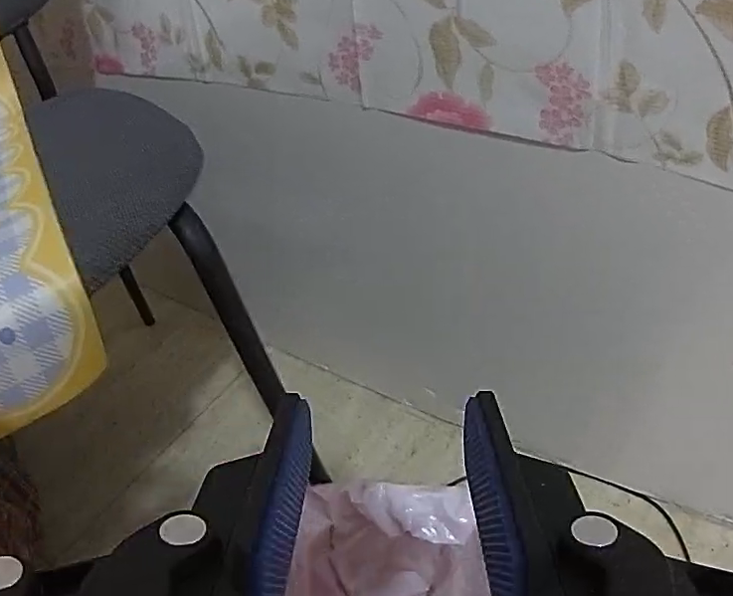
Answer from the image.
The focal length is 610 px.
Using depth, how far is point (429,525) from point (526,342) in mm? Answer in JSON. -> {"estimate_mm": 280}
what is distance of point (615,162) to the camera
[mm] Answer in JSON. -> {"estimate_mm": 437}
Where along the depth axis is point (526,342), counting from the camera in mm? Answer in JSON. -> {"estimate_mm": 606}
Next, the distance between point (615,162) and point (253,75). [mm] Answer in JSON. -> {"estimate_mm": 370}
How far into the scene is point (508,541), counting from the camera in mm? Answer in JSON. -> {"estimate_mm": 82}
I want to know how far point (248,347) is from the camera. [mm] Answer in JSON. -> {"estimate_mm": 428}
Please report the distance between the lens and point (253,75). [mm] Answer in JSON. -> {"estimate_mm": 596}
